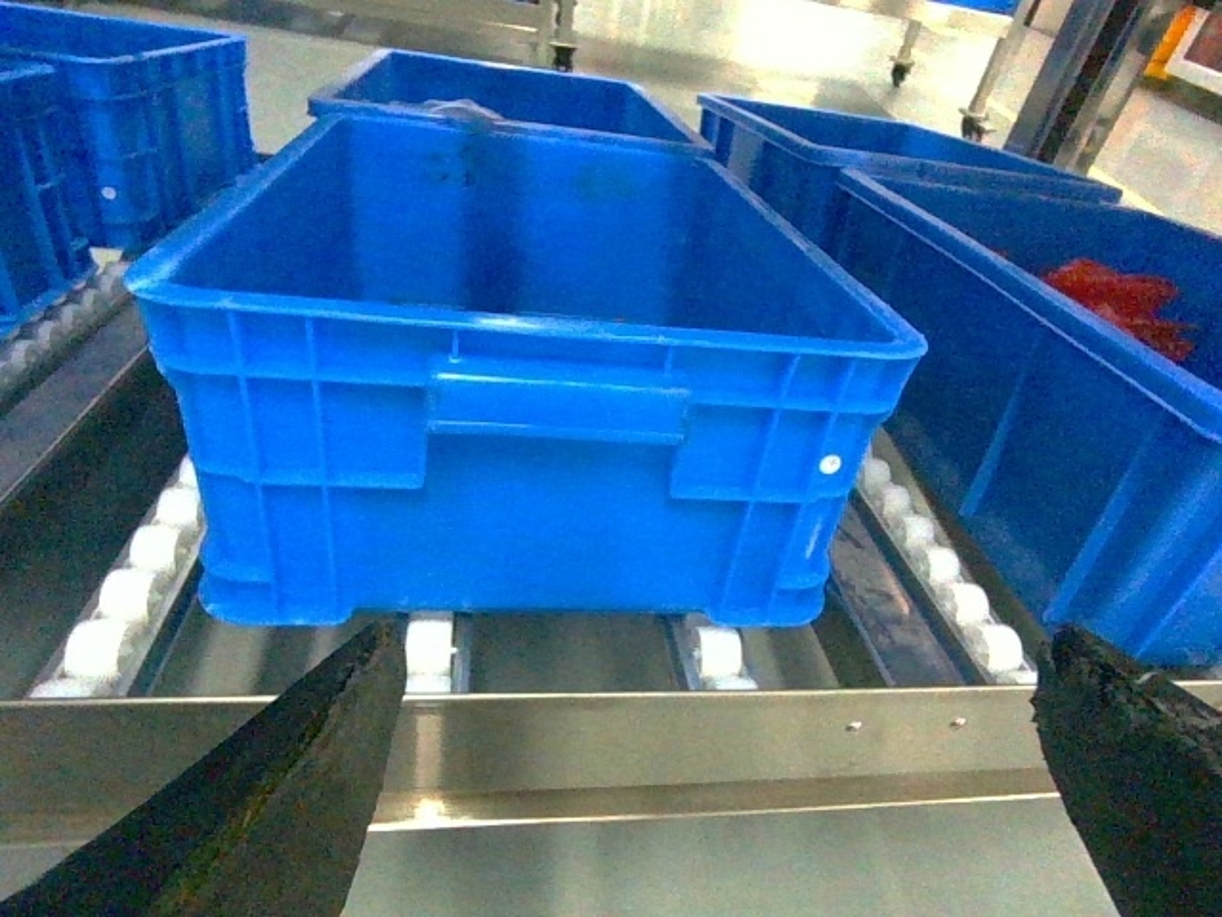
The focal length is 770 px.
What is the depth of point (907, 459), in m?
0.610
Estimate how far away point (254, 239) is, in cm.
38.6
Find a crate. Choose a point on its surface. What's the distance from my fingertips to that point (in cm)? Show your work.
Where the fingertips would meet: pixel (689, 647), depth ≈ 10.1 cm
Crate: pixel (514, 362), depth ≈ 29.7 cm
Forward = object depth - fingertip depth = 29.7 - 10.1 = 19.6 cm
Right of the fingertips ≈ -5.0 cm
Down from the fingertips ≈ -6.7 cm
Total distance = sqrt(forward^2 + right^2 + down^2) = sqrt(19.6^2 + (-5.0)^2 + (-6.7)^2) = 21.3 cm
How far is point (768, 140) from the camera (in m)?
0.836
